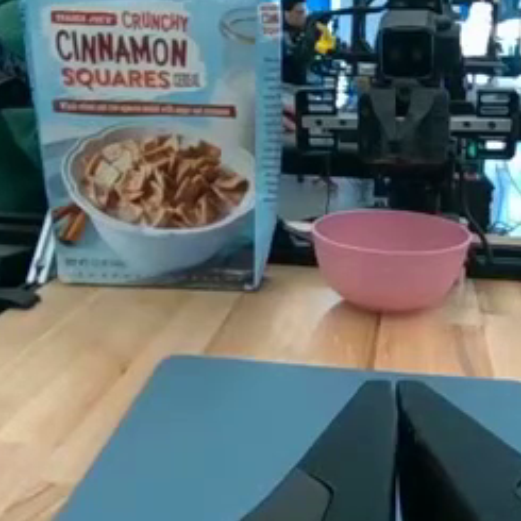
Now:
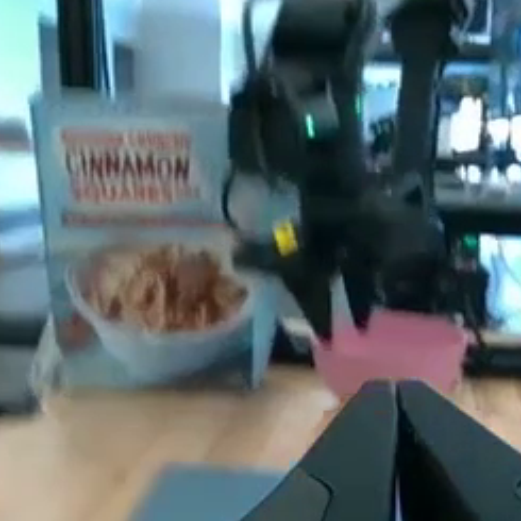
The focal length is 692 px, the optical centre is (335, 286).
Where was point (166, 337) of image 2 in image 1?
[165, 231]
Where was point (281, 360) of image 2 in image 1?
[282, 257]
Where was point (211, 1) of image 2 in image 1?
out of view
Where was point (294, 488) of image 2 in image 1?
on the gripper
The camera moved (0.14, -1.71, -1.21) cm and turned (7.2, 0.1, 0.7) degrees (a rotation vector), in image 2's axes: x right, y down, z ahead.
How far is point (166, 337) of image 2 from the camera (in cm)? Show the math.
Same point in image 1: (165, 231)
Lens distortion: small
Corrected for the turn = (165, 231) rotated by (-7.2, -0.1, -0.7) degrees = (164, 320)
Parallax in y = 320 - 337 = -17 px
Pixels from centre = 320 - 286 = 34 px
Depth = (focal length × move down - pixels from centre × move ahead) / parallax = (692 × (-1.71) - 34 × (-1.21)) / (-17) = (-1183.32 - (-41.14)) / (-17) = -1142.18 / (-17) = 67.2 cm
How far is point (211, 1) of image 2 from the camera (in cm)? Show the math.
Same point in image 1: out of view, so can't triangulate
Depth ≈ 454.3 cm
